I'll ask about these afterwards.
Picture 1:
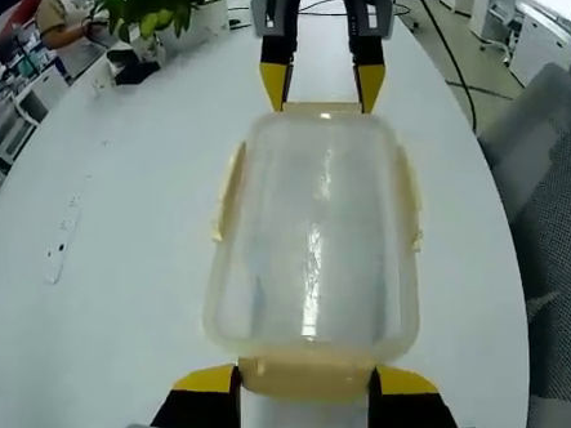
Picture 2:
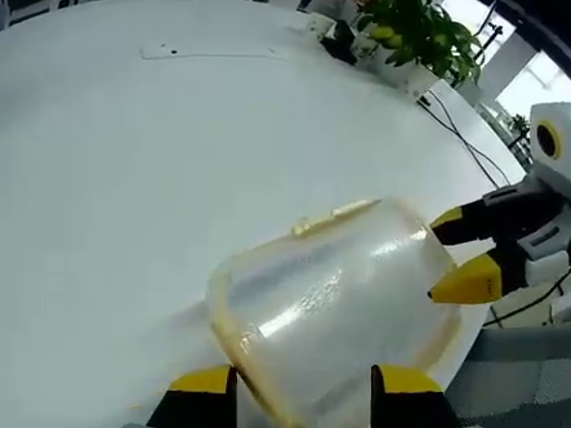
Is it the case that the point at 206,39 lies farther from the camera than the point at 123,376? Yes
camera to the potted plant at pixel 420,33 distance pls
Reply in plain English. The image puts the potted plant at pixel 420,33 at a depth of 20.4 inches.
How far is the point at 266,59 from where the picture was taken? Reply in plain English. The point at 266,59 sits 17.9 inches from the camera.
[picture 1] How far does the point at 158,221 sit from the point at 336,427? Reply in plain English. distance from the point at 336,427 to the point at 158,221 is roughly 10.8 inches
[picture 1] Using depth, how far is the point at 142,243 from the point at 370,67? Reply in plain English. The point at 142,243 and the point at 370,67 sit about 11.1 inches from each other.
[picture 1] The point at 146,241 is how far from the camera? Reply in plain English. The point at 146,241 appears at a camera distance of 11.0 inches.
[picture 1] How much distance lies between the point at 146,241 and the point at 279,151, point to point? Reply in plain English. The point at 146,241 and the point at 279,151 sit about 7.4 inches from each other.
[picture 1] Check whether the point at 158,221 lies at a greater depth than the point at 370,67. Yes
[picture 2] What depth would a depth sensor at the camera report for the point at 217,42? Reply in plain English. The camera is separated from the point at 217,42 by 17.2 inches.
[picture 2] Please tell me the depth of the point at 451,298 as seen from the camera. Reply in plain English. The point at 451,298 is at a depth of 5.5 inches.
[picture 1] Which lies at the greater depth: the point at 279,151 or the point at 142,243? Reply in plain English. Looking at the point at 279,151 and the point at 142,243, the one further back is the point at 142,243.
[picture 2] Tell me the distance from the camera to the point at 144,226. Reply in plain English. The distance between the camera and the point at 144,226 comes out to 7.5 inches.
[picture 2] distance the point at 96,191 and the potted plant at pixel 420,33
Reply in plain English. The segment joining the point at 96,191 and the potted plant at pixel 420,33 has a length of 29.1 inches.
